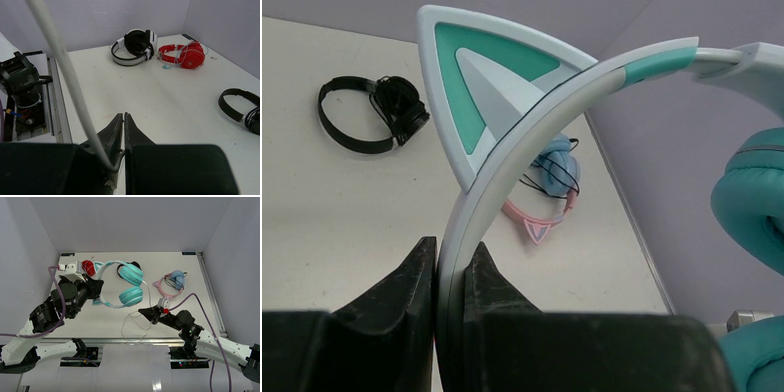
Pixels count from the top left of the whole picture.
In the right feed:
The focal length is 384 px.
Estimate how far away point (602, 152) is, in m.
0.940
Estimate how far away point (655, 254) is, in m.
0.861
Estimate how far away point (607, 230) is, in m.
0.801
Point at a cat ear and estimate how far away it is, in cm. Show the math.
Pixel: (476, 75)
Endpoints: (419, 14), (521, 117)
Span in pixels = sqrt((521 - 419)^2 + (117 - 14)^2) = 145 px
Physical span: about 3.9 cm
Distance from the camera = focal length * physical span / span in pixels = 384 * 3.9 / 145 = 10.3 cm
